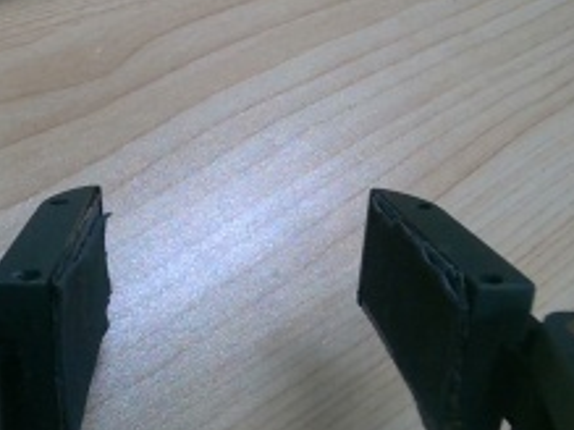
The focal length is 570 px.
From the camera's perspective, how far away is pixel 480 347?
78 millimetres

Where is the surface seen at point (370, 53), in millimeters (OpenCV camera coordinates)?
(23, -46, 172)

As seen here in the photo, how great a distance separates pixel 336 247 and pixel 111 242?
51 millimetres

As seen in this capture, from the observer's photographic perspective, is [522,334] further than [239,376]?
No

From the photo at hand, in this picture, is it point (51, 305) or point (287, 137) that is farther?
point (287, 137)

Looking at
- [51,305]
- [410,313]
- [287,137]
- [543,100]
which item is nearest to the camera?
[51,305]

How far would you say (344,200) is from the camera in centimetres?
14.2

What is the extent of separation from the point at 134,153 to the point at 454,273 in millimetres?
78

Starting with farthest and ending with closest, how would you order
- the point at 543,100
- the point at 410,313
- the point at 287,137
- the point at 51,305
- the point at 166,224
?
the point at 543,100 → the point at 287,137 → the point at 166,224 → the point at 410,313 → the point at 51,305

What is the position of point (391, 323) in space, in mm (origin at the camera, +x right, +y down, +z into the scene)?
(17, 18, 98)

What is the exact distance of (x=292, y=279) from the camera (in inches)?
4.97

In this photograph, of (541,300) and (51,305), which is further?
(541,300)

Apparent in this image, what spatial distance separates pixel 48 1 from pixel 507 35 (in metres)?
0.143

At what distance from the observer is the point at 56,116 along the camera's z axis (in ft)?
0.411

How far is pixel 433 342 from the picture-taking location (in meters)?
0.084

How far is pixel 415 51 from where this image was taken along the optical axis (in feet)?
0.588

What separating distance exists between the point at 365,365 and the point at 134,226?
57 mm

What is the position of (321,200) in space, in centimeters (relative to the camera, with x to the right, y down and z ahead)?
(0.8, -0.3, 13.9)

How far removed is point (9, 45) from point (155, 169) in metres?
0.048

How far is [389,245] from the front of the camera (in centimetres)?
9.8

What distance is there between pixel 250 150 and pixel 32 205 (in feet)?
0.174

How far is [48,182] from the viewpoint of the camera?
117 millimetres

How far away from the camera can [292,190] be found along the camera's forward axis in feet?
0.453
